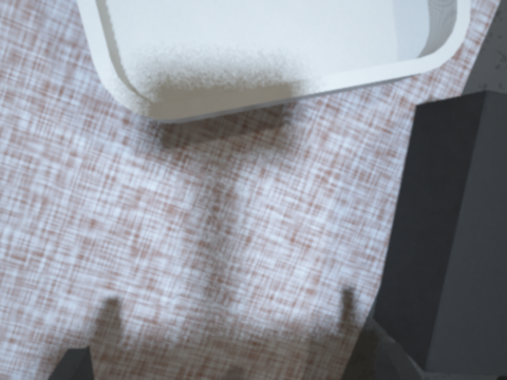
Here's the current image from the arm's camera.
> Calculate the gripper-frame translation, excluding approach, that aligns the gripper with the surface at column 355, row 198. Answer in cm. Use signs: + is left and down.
[-6, -4]
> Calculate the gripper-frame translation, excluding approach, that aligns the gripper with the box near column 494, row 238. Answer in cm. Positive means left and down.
[-11, -4]
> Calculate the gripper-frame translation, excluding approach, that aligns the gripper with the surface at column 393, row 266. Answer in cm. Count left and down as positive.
[-8, -1]
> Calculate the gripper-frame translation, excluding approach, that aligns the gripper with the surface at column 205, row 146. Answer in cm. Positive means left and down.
[+2, -7]
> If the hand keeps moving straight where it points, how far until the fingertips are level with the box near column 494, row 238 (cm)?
2
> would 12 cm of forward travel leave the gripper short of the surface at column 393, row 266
No.
